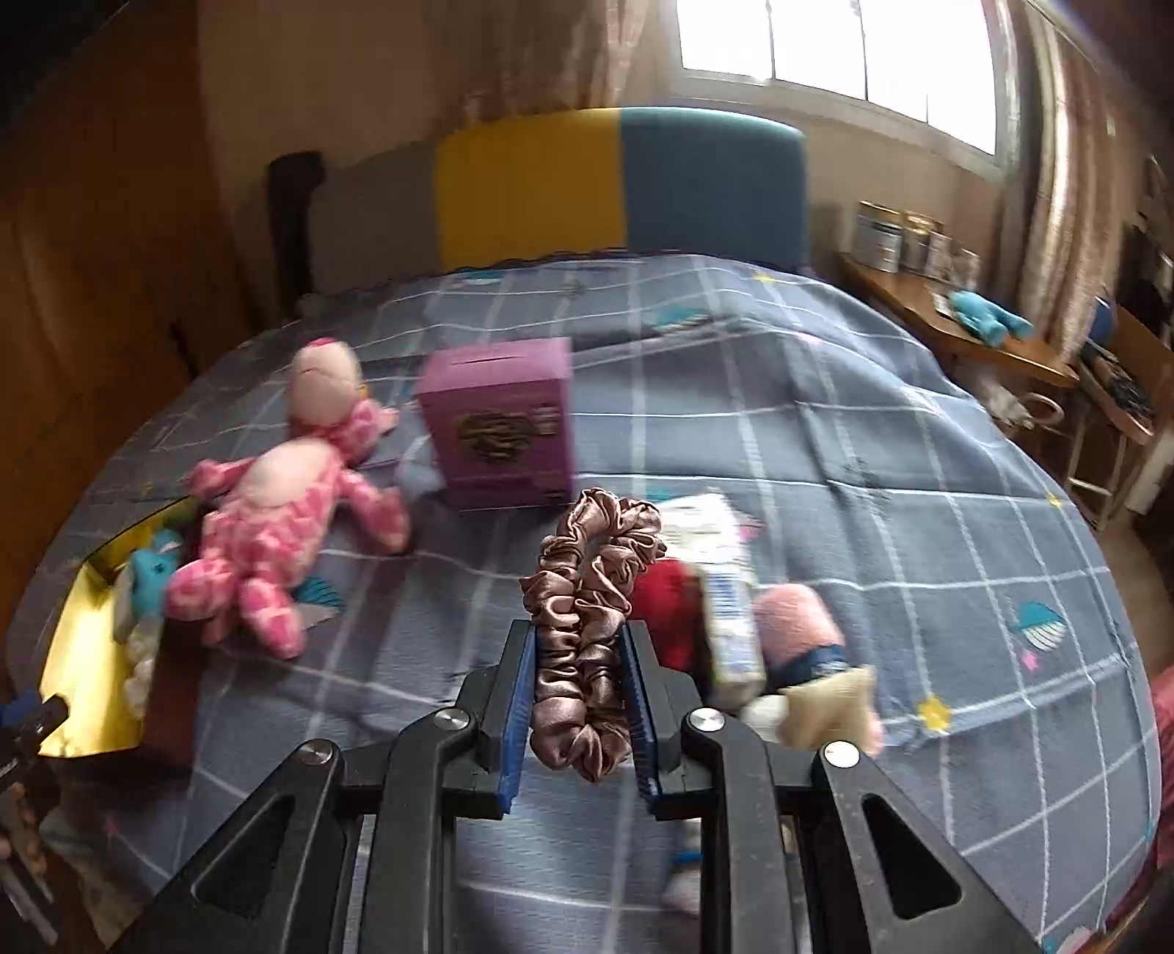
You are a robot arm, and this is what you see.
Query: The purple carton @ (495, 402) needs to end up where the ruffled mauve satin scrunchie @ (569, 713) is; how far left/right, up/down and forward/back should it go by the camera's axes? I need it in centimeters. Positive means right and up and forward.
Result: (+5.0, -11.8, -18.1)
Query: Is the purple carton @ (495, 402) skinnier than 22 centimeters?
Result: yes
